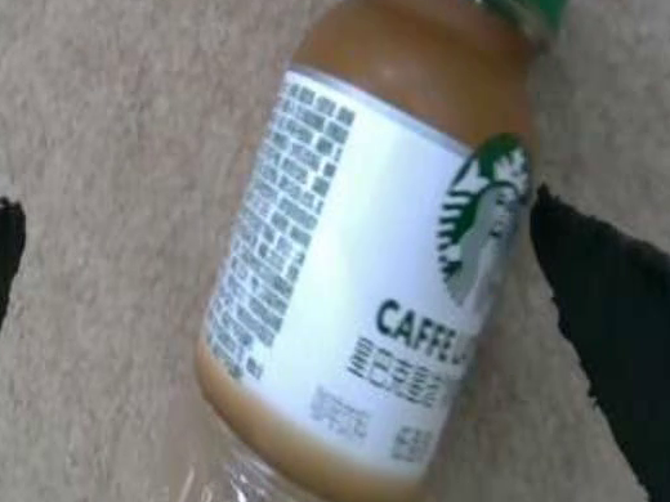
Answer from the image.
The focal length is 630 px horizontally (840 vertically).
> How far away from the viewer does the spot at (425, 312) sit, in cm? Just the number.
11.3
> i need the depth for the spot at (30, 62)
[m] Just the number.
0.196
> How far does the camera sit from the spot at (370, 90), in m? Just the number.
0.112
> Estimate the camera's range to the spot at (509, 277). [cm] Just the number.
15.1
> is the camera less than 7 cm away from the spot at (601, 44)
no
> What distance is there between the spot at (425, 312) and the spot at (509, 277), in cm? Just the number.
4.5
